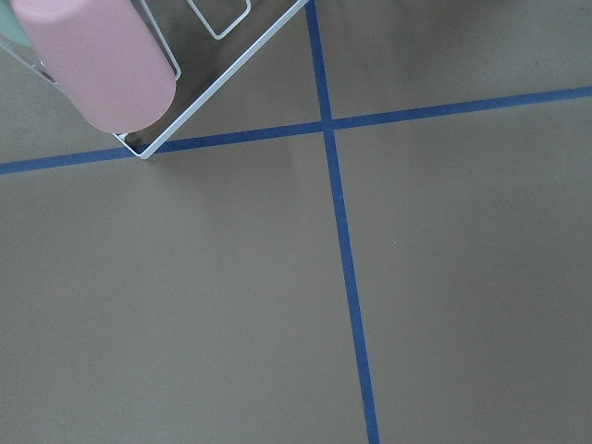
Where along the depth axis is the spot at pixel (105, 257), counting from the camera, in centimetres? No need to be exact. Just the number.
39
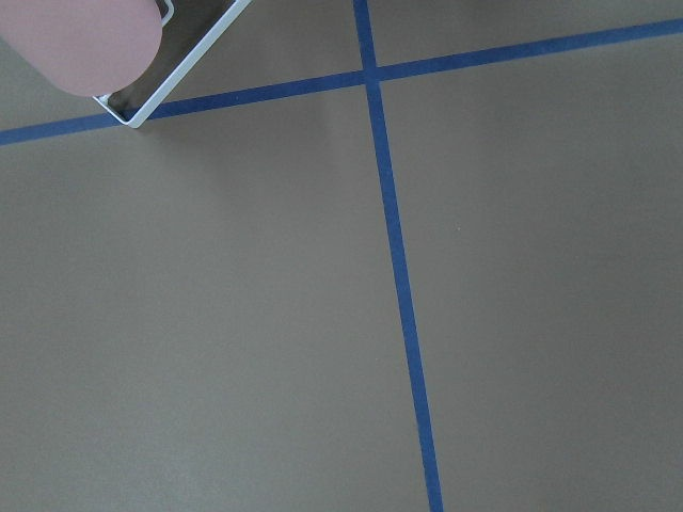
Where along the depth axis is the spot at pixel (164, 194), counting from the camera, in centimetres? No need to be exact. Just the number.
36
